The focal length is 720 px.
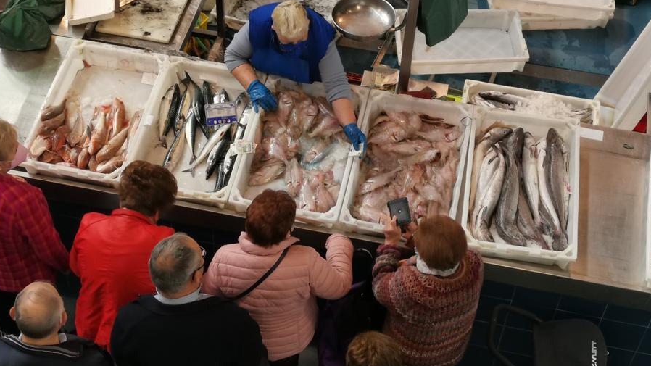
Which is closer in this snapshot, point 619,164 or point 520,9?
point 619,164

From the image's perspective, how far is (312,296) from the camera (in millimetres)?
3403

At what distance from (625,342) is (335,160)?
1.85 m

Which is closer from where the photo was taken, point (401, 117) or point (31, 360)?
point (31, 360)

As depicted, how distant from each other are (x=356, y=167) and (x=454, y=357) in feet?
3.73

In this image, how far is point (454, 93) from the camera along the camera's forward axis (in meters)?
5.30

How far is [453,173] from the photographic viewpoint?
12.9ft

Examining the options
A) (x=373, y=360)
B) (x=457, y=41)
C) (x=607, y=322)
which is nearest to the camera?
(x=373, y=360)

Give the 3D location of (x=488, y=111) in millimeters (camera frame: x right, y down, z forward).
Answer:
(932, -410, 4149)

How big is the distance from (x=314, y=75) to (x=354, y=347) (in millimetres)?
1995

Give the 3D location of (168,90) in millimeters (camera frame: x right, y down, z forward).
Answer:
(-931, -545, 4249)

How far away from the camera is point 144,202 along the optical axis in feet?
10.3

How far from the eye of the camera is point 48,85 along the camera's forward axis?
4.28 meters

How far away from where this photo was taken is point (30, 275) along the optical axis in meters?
3.57

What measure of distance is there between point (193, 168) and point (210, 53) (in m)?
1.41

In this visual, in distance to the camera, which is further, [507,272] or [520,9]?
[520,9]

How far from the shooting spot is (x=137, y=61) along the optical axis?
171 inches

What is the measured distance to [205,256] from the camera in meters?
3.92

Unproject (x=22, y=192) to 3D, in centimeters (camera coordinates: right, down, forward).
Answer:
(-140, 4, 328)

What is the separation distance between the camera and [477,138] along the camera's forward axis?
413 cm

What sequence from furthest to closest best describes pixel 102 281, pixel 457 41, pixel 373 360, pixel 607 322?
1. pixel 457 41
2. pixel 607 322
3. pixel 102 281
4. pixel 373 360

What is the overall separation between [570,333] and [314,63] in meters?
1.95

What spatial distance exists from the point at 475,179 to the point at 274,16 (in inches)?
54.6
